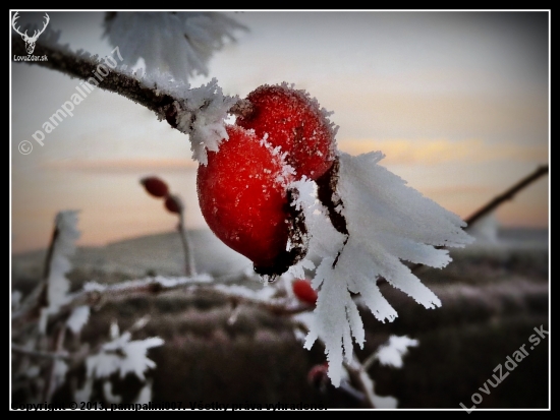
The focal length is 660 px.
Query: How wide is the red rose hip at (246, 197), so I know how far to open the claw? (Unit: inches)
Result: 0.4 inches wide.
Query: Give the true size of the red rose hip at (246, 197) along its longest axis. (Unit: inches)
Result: Probably 0.8 inches.
